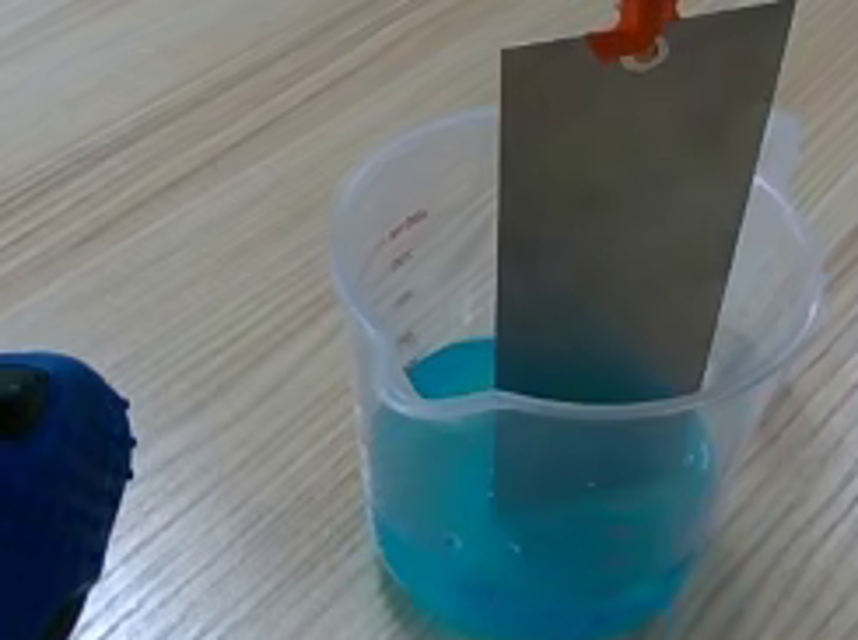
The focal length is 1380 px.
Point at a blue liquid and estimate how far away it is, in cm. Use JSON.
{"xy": [558, 557], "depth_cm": 27.6}
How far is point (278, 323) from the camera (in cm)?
36.1
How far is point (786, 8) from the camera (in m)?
0.19
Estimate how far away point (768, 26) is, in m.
0.19
